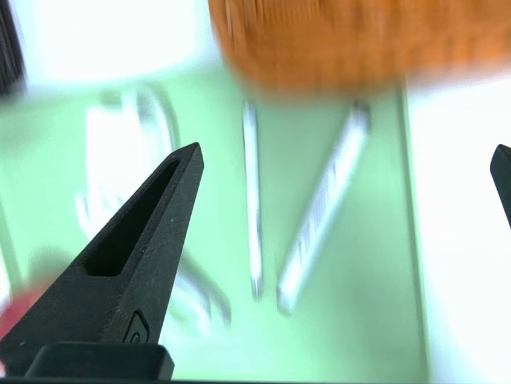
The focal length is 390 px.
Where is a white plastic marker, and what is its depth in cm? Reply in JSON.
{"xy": [347, 150], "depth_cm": 26.8}
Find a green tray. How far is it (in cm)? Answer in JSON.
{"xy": [349, 338], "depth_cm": 29.8}
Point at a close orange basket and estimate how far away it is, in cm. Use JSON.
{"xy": [339, 23], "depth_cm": 23.7}
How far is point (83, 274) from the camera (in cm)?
7.2
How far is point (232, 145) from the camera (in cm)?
29.3
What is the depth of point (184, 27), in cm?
28.9
